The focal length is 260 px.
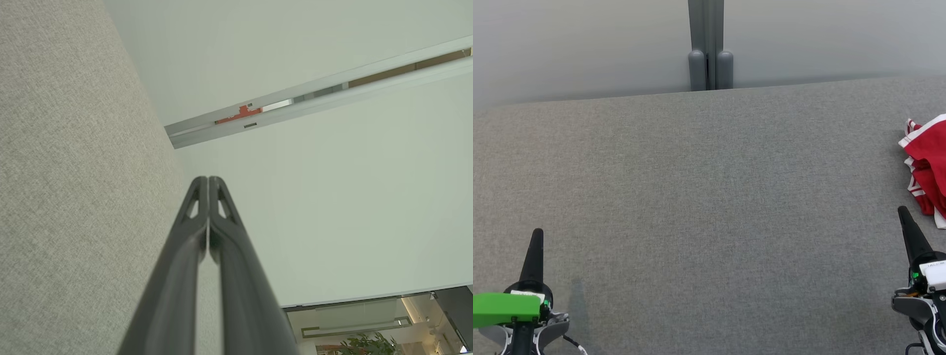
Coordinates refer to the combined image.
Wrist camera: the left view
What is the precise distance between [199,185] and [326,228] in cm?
91.7

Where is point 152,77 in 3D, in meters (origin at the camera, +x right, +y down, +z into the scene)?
(-0.218, -0.264, 0.654)

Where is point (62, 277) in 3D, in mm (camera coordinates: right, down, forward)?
(-117, 68, 161)

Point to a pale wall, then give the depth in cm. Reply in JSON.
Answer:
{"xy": [366, 200], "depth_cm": 87.8}

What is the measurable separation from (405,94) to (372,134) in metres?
0.122

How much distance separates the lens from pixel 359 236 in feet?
3.160

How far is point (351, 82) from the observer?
68.2 centimetres

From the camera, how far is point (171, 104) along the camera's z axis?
0.697 meters

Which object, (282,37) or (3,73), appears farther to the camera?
(282,37)

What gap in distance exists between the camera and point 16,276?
0.133 metres

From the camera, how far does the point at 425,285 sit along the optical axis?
1.098 m

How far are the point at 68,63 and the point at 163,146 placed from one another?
17.6cm

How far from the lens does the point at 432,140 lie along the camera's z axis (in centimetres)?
75.9

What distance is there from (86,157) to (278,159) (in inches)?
25.01

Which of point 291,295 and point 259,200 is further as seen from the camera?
point 291,295

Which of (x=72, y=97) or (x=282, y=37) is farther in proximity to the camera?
(x=282, y=37)

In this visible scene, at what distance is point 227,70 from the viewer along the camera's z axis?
65.2 centimetres

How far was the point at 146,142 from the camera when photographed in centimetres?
31.7
